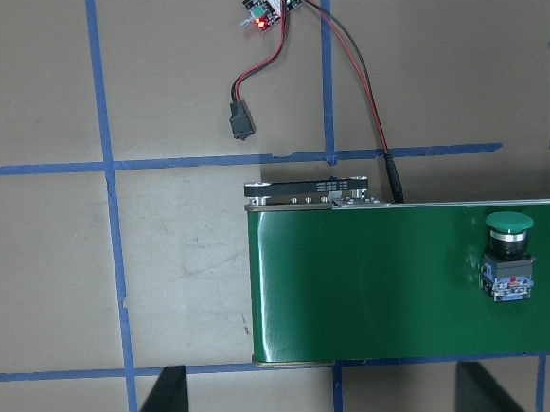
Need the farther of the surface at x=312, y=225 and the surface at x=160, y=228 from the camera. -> surface at x=160, y=228
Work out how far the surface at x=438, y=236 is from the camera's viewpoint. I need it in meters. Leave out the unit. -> 0.410
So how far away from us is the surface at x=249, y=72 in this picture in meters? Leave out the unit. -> 0.463
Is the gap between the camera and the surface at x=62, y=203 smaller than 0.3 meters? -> No
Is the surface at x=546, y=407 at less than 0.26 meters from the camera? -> No
